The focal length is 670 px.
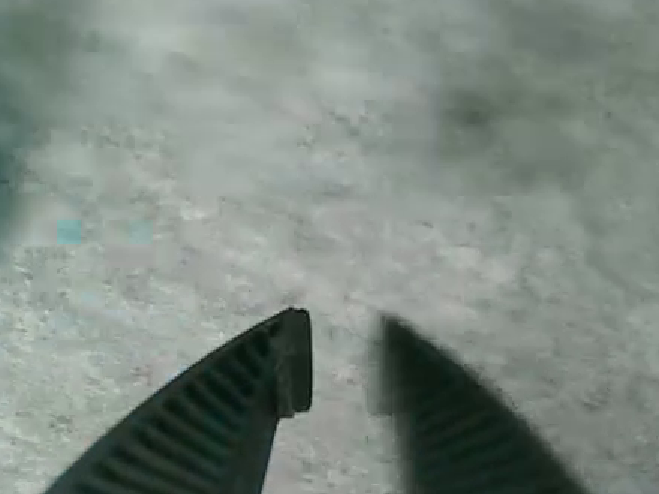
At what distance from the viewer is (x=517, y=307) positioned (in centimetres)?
16.8

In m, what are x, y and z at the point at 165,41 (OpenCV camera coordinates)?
(-0.034, -0.043, 0.142)

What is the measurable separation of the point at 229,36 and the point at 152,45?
1.7cm

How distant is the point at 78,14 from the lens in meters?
0.141

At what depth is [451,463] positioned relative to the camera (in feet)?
0.302

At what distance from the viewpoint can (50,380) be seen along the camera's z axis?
19.2 centimetres

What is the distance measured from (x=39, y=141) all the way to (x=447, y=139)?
0.092 metres

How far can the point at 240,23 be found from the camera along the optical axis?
5.48 inches

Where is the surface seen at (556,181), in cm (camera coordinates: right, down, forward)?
(5.1, -1.5, 15.0)

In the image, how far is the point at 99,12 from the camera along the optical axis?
14.1cm

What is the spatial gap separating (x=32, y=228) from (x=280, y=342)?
0.262 feet

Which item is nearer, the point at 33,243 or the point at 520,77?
the point at 520,77

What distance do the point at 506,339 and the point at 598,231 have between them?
0.037 meters

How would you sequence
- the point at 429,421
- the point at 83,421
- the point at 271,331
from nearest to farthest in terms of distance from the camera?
the point at 429,421 → the point at 271,331 → the point at 83,421

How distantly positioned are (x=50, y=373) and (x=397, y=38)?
13.0 cm

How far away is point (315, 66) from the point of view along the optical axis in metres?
0.142

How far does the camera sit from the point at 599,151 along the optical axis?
0.146 meters

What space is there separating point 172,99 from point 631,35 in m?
0.097

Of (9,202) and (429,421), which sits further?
(9,202)

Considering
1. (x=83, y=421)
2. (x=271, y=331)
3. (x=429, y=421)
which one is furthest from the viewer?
(x=83, y=421)

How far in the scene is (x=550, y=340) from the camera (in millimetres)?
172

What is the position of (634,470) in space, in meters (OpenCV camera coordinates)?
(0.087, 0.064, 0.192)
